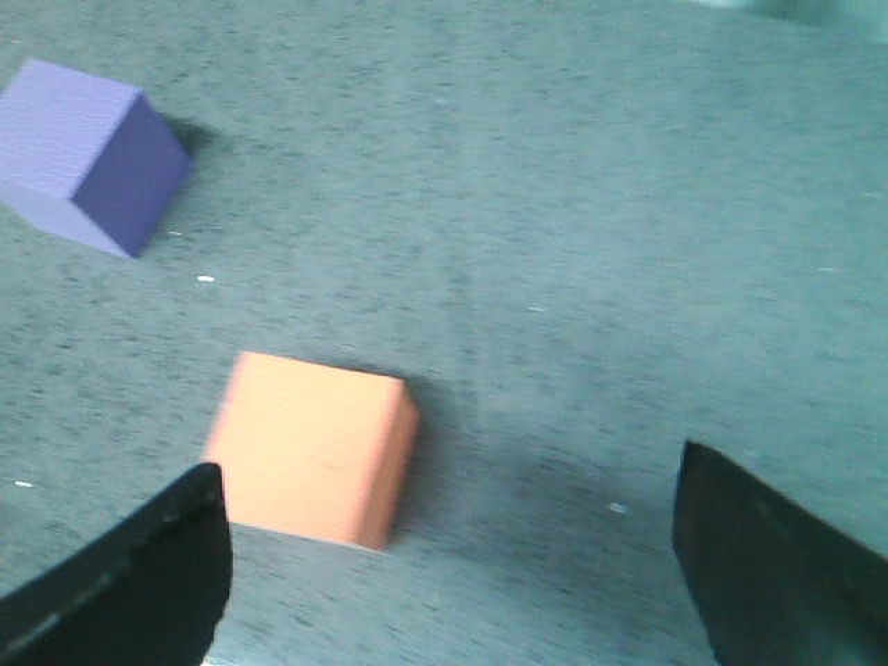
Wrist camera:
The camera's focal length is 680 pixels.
Work out how much the end effector should move sideways and vertically to point at the purple cube near (92, 154).
A) left 14.9 centimetres; up 3.4 centimetres B) right 14.9 centimetres; down 3.4 centimetres C) left 14.9 centimetres; down 3.4 centimetres D) right 14.9 centimetres; up 3.4 centimetres
A
my fingertips and the orange cube near (312, 446): how far apart?
A) 13.1 centimetres B) 23.2 centimetres
A
Along the gripper's pointing direction, how far is the fingertip plane from the purple cube near (92, 154)?
A) 36.3 centimetres B) 19.3 centimetres
B
